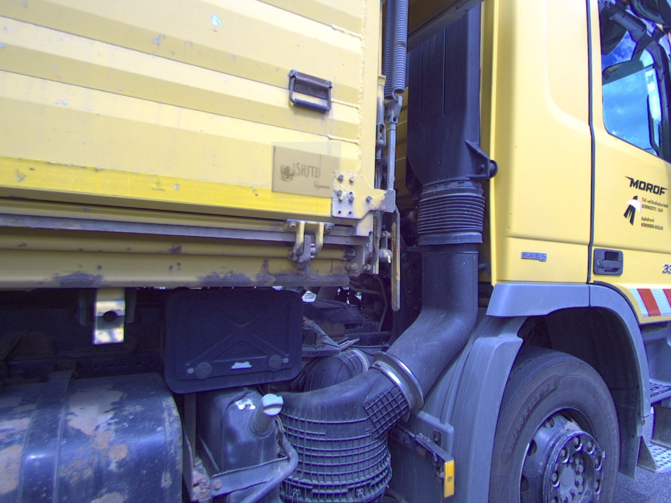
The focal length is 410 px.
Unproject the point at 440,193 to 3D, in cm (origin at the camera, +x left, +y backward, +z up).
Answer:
(-44, -171, 23)

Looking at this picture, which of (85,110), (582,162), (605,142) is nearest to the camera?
(85,110)

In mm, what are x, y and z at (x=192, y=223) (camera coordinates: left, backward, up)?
(388, -1140, 74)

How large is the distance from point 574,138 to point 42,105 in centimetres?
187

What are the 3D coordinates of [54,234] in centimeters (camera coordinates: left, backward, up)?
(71, -107, 4)

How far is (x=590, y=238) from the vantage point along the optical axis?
1.82 m

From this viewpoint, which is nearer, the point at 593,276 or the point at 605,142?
the point at 593,276

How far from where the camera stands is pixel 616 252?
204 cm

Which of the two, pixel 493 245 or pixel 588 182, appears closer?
pixel 493 245

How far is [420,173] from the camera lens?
177cm

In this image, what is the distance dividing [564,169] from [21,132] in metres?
1.76

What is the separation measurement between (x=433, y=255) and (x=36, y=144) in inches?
52.3

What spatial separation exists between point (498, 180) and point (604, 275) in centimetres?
89

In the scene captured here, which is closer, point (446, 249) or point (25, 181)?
point (25, 181)

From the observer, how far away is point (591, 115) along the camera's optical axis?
5.63 ft

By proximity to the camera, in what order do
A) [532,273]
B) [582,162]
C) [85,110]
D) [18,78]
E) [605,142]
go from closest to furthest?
[18,78]
[85,110]
[532,273]
[582,162]
[605,142]

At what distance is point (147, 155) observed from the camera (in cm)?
128

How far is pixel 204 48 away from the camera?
104 centimetres

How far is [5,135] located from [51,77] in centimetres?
19

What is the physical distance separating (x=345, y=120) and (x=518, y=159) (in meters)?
0.84

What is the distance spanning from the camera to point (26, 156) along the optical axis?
108cm

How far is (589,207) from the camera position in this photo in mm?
1924

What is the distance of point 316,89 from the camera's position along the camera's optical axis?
1182 mm
